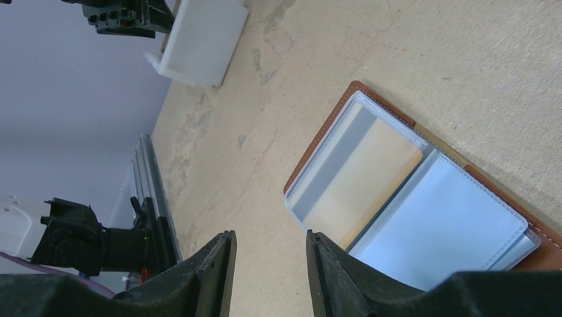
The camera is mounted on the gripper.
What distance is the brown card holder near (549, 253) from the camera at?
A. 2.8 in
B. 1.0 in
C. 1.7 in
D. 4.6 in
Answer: D. 4.6 in
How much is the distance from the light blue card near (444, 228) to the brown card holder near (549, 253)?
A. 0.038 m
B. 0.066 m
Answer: A. 0.038 m
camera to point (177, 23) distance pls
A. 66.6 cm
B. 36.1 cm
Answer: B. 36.1 cm
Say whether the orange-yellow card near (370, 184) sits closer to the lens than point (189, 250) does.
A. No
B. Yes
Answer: B. Yes
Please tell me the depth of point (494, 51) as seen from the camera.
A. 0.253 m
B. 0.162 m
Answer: B. 0.162 m
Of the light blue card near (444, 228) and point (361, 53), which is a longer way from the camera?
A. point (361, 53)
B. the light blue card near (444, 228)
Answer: A. point (361, 53)
